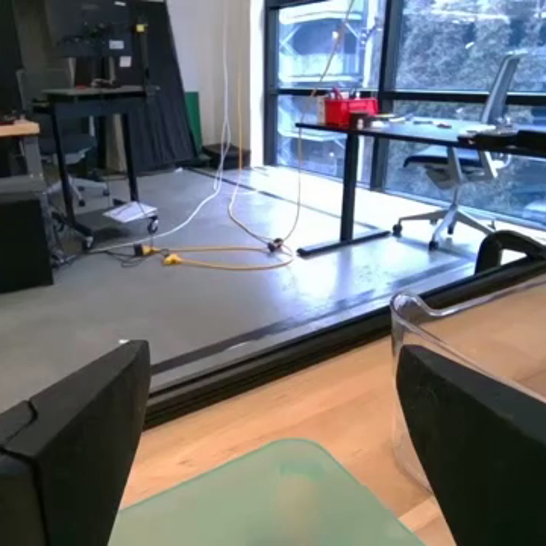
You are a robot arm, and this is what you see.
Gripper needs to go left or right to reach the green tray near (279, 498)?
right
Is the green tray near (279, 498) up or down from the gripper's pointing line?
Down.
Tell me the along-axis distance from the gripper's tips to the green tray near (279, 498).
Approximately 7.7 cm.
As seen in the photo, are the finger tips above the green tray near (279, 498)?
Yes.
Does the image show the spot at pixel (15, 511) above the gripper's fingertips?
No.
